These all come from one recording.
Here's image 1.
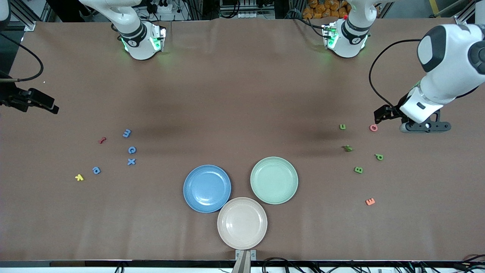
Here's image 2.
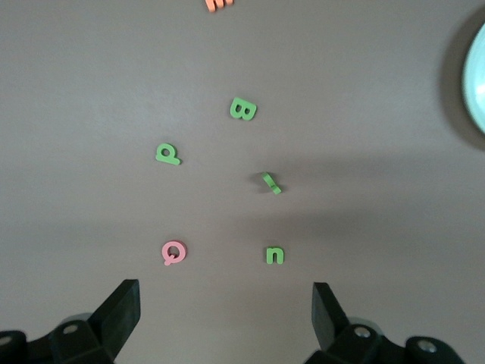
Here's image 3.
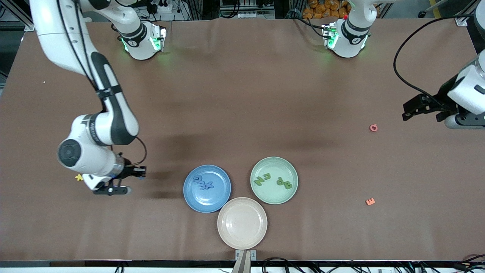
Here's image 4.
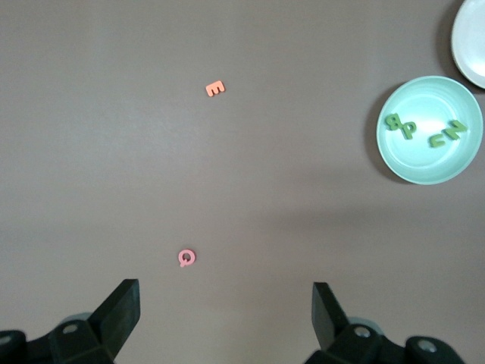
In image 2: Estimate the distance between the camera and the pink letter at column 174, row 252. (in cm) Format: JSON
{"value_cm": 41.3}
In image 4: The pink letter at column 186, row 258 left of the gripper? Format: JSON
{"value": true}
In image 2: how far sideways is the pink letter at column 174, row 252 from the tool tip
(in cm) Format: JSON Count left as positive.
{"left_cm": 8.9}
